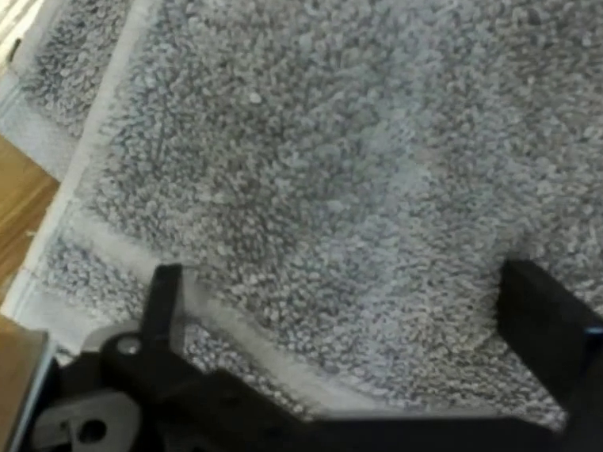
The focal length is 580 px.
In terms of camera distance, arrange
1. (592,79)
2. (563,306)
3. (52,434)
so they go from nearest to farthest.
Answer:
(52,434) → (563,306) → (592,79)

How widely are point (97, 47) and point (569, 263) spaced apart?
0.146 metres

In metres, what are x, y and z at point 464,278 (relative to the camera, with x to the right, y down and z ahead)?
(0.046, 0.015, 0.170)

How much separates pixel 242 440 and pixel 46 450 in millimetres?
47

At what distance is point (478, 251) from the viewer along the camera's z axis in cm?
16.8

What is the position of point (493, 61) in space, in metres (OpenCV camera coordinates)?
(0.049, -0.043, 0.156)

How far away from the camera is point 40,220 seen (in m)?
0.181

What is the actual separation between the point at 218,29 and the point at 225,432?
10.9cm

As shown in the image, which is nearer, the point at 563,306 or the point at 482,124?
the point at 563,306

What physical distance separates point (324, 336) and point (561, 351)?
0.064 metres

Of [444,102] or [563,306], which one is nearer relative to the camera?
[563,306]

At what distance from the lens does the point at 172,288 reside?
0.137m

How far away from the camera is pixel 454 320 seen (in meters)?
0.174

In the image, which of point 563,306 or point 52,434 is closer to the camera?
point 52,434

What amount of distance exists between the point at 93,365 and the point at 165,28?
93 millimetres

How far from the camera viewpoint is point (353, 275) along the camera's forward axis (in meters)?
0.169

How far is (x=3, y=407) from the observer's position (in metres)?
0.091

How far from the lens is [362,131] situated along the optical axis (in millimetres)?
158

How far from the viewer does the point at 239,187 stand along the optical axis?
0.163 metres

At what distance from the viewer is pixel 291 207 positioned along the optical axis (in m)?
0.162

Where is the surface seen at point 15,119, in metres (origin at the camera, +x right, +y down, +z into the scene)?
(-0.086, -0.032, 0.167)

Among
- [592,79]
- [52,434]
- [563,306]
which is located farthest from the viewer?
[592,79]

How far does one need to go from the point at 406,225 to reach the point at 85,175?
9.5 cm
